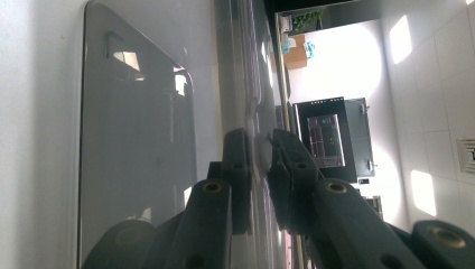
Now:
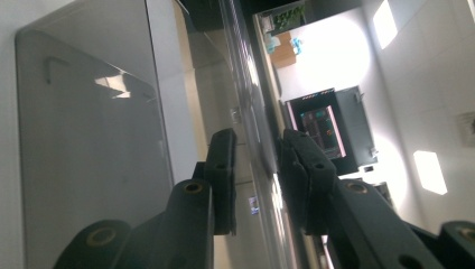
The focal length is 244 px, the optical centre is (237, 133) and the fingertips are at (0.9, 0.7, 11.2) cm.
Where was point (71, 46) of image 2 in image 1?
[126, 23]
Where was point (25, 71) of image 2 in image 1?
[90, 42]
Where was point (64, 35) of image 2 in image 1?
[124, 11]
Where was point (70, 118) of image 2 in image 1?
[120, 94]
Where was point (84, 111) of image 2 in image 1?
[132, 90]
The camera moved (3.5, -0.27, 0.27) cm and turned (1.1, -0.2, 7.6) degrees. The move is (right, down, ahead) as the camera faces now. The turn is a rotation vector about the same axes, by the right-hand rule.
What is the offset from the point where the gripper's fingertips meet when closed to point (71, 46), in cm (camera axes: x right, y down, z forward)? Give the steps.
In image 1: (126, 23)
Lens distortion: small
Without the rotation = (126, 23) rotated by (-1.1, 0.2, -7.6) degrees = (115, 44)
Disparity in x = 115 − 71 = 44 px
Pixels from centre = 115 − 237 = -122 px
Depth = (focal length × move right − pixels from centre × move ahead) / disparity = (244 × 3.5 − (-122) × 0.27) / 44 = (854 − (-32.94)) / 44 = 886.94 / 44 = 20.2 cm
Right of the camera ≈ -13.9 cm
Down from the camera ≈ -7.3 cm
From the fingertips = (right, down, depth) − fingertips = (-13.9, -7.3, 20.2) − (0.9, 0.7, 11.2) = (-14.8, -8.0, 9.0) cm
Between the fingers? no
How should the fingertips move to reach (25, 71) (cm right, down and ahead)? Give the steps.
In image 1: (90, 42)
Lens distortion: small
Without the rotation = (90, 42) rotated by (-1.1, 0.2, -7.6) degrees = (82, 67)
Disparity in x = 82 − 25 = 57 px
Pixels from centre = 82 − 237 = -155 px
Depth = (focal length × move right − pixels from centre × move ahead) / disparity = (244 × 3.5 − (-155) × 0.27) / 57 = (854 − (-41.85)) / 57 = 895.85 / 57 = 15.7 cm
Right of the camera ≈ -13.8 cm
Down from the camera ≈ -4.1 cm
From the fingertips = (right, down, depth) − fingertips = (-13.8, -4.1, 15.7) − (0.9, 0.7, 11.2) = (-14.7, -4.8, 4.5) cm
Between the fingers? no
